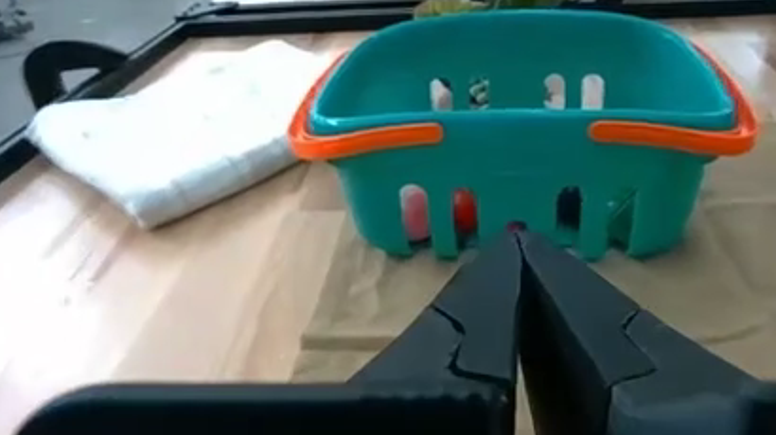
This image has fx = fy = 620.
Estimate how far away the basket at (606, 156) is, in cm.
29.9
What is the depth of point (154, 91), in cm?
51.7
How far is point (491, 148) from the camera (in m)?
0.283
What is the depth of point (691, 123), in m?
0.272
